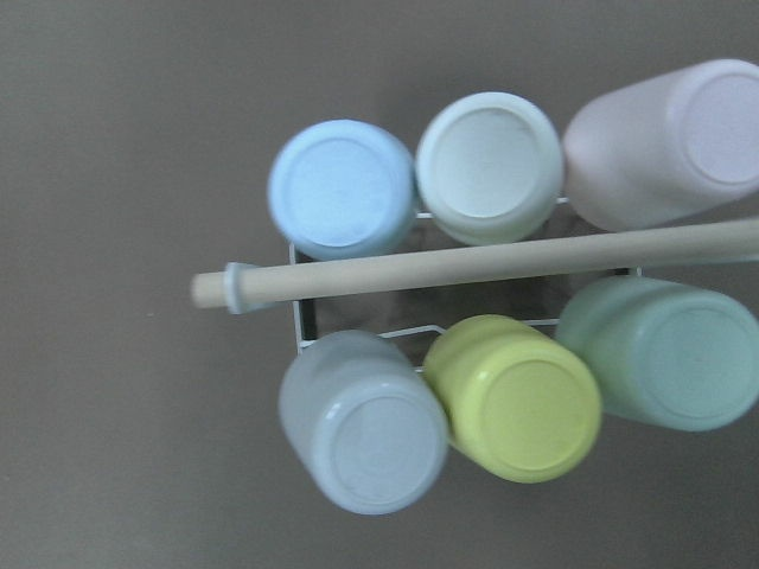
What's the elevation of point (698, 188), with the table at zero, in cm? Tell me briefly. It's 17.1 centimetres up.
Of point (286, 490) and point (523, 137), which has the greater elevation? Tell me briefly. It's point (523, 137).
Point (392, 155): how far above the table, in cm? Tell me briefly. It's 13.6 centimetres up.
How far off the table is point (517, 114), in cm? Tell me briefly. It's 14.9 centimetres up.
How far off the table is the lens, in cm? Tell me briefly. The camera is at 37.0 centimetres.
